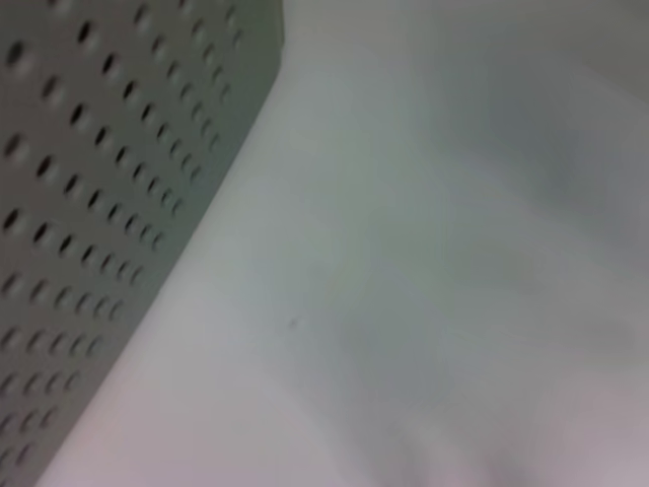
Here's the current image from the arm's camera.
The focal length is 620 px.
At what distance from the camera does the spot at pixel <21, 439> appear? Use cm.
15.0cm

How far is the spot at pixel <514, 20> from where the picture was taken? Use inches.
8.4in

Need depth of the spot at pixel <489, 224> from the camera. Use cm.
20.1cm

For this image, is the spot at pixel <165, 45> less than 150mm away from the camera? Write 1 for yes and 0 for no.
1

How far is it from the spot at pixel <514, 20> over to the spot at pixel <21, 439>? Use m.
0.196m

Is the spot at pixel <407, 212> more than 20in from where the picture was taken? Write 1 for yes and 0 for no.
0

